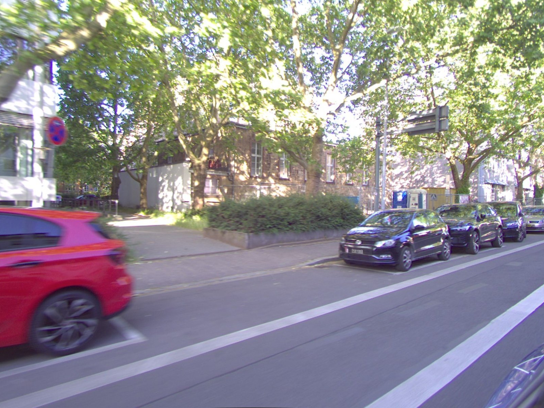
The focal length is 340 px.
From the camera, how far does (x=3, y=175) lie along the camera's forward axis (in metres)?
15.9

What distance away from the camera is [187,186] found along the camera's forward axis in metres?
25.2

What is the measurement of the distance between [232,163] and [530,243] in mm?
20578

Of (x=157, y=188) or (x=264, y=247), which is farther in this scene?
(x=157, y=188)

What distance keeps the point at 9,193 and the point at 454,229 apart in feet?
63.6

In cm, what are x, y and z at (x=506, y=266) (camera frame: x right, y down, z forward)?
(575, 147, 866)

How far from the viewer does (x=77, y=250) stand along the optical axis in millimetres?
3493

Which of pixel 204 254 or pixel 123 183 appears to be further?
pixel 123 183

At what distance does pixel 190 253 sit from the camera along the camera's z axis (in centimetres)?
892

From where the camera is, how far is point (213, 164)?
1180 inches

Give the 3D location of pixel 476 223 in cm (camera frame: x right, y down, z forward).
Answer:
(655, 59, 1123)

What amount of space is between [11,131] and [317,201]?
924 centimetres

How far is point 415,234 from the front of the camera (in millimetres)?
8473

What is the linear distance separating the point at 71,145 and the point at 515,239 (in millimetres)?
34299

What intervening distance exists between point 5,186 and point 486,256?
20.3 meters

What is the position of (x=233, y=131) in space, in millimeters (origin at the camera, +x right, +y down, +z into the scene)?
(-2756, -4907, 23550)

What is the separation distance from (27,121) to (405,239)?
1849 cm

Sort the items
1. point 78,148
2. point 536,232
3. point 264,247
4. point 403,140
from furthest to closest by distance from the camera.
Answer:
point 78,148 → point 403,140 → point 536,232 → point 264,247

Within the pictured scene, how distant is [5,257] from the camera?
10.00 feet

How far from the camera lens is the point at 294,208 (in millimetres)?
12072

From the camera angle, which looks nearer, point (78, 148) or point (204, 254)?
point (204, 254)

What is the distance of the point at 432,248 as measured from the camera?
350 inches

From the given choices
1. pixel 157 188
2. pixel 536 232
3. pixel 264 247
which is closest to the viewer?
pixel 264 247
